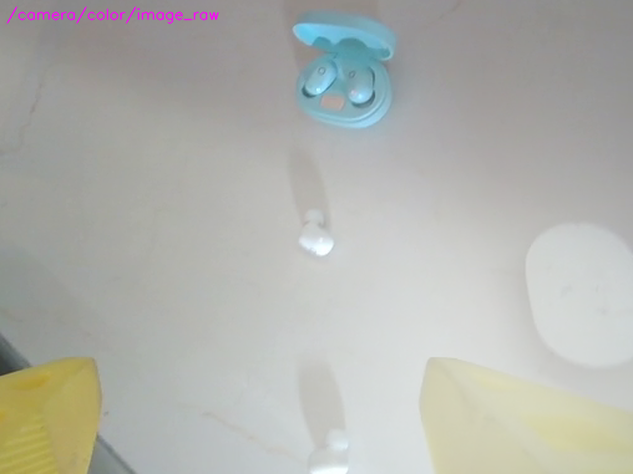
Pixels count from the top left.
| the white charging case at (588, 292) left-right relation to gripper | Right. |
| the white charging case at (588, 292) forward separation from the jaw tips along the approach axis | 9.3cm. |
